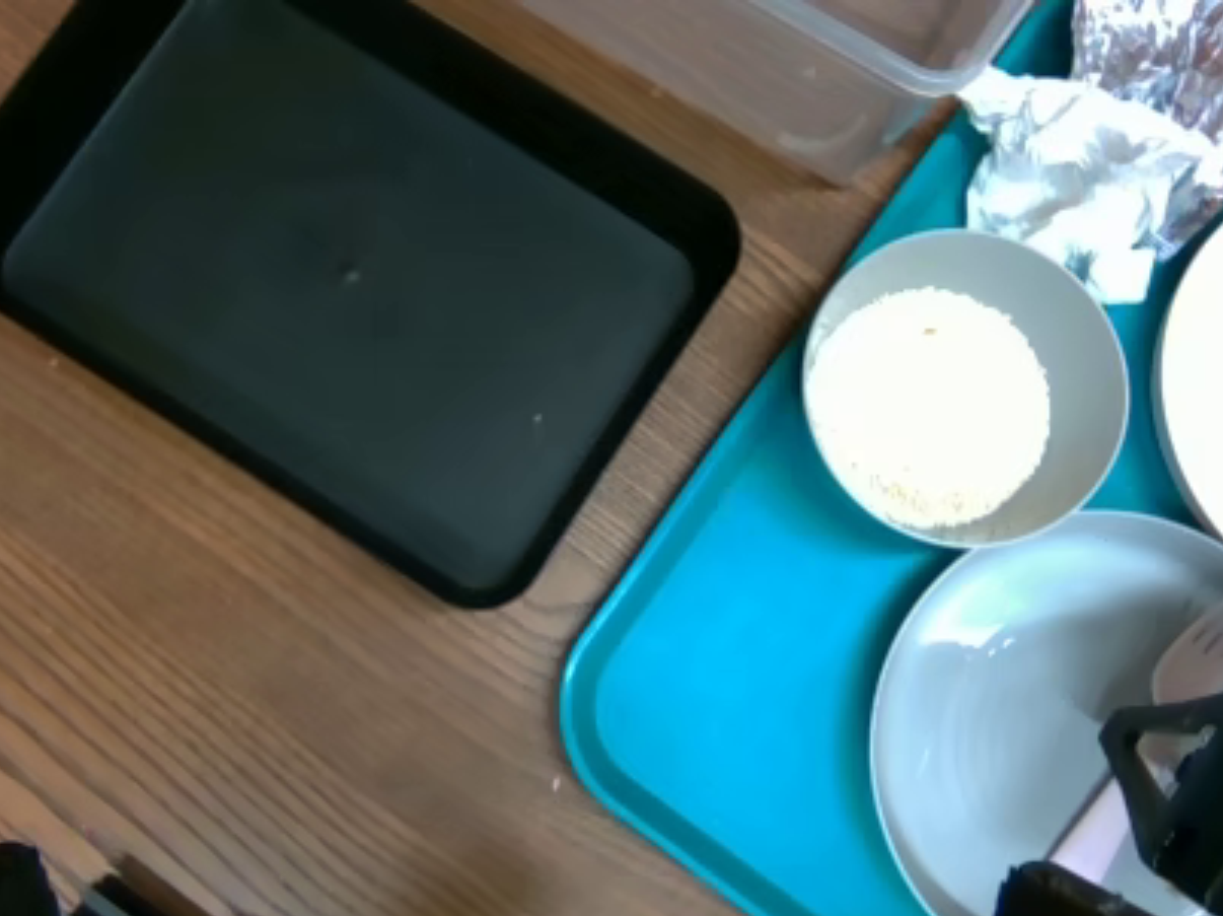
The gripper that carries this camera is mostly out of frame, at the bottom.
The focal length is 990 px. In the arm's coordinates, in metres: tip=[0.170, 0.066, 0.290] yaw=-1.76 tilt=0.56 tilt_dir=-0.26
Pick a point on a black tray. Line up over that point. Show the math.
Black tray: pixel (302, 217)
Spot straight below the gripper: (491, 713)
Error right in the image ~ -0.081 m
Error up in the image ~ 0.203 m
Image right, in the arm's axes = (cos(yaw), sin(yaw)) = (cos(-1.76), sin(-1.76)) = (-0.188, -0.982)
Image up, in the arm's axes = (-sin(yaw), cos(yaw)) = (0.982, -0.188)
Move = error right * image right + error up * image up = -0.081 * (-0.188, -0.982) + 0.203 * (0.982, -0.188) = (0.215, 0.041) m
Goal = tip + move = (0.170, 0.066) + (0.215, 0.041) = (0.385, 0.107) m
Distance to move = sqrt(0.215**2 + 0.041**2) = 0.219 m
Lined up to begin with (within 0.02 m)? 0.219 >= 0.02, so no
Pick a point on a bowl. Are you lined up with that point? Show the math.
Bowl: pixel (972, 263)
Spot straight below the gripper: (491, 713)
Error right in the image ~ 0.183 m
Error up in the image ~ 0.175 m
Image right, in the arm's axes = (cos(yaw), sin(yaw)) = (cos(-1.76), sin(-1.76)) = (-0.188, -0.982)
Image up, in the arm's axes = (-sin(yaw), cos(yaw)) = (0.982, -0.188)
Move = error right * image right + error up * image up = 0.183 * (-0.188, -0.982) + 0.175 * (0.982, -0.188) = (0.137, -0.213) m
Goal = tip + move = (0.170, 0.066) + (0.137, -0.213) = (0.307, -0.147) m
Distance to move = sqrt(0.137**2 + (-0.213)**2) = 0.253 m
Lined up (within 0.02 m)? 0.253 >= 0.02, so no
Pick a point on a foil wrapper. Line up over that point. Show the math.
Foil wrapper: pixel (1121, 141)
Spot straight below the gripper: (491, 713)
Error right in the image ~ 0.237 m
Error up in the image ~ 0.219 m
Image right, in the arm's axes = (cos(yaw), sin(yaw)) = (cos(-1.76), sin(-1.76)) = (-0.188, -0.982)
Image up, in the arm's axes = (-sin(yaw), cos(yaw)) = (0.982, -0.188)
Move = error right * image right + error up * image up = 0.237 * (-0.188, -0.982) + 0.219 * (0.982, -0.188) = (0.171, -0.274) m
Goal = tip + move = (0.170, 0.066) + (0.171, -0.274) = (0.341, -0.208) m
Distance to move = sqrt(0.171**2 + (-0.274)**2) = 0.323 m
Lined up to begin with (within 0.02 m)? 0.323 >= 0.02, so no
